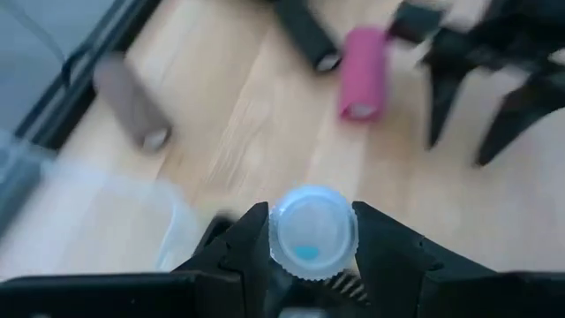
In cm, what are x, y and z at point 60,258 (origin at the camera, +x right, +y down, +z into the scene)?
(-19.6, 8.4, 24.7)

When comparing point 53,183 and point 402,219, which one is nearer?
point 402,219

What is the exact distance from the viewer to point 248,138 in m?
0.285

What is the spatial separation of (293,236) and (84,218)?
0.251m

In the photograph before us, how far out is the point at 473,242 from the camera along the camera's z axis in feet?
0.766

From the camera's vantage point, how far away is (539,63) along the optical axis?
0.207 m

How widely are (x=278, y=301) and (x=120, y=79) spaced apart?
251 millimetres

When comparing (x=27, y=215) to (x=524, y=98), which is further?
(x=27, y=215)

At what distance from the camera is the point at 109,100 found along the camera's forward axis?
27.8 centimetres

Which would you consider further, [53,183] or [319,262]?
[53,183]

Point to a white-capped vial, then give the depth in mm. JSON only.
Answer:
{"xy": [311, 231], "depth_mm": 96}

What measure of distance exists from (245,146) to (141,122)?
3.82 inches

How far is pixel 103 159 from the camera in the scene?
0.285 meters

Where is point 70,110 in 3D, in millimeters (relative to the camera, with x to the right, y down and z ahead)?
(-224, -53, 295)

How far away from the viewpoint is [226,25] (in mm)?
351

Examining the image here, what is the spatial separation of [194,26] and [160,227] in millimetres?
247

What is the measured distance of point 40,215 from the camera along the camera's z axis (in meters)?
0.264

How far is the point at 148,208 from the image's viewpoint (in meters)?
0.261
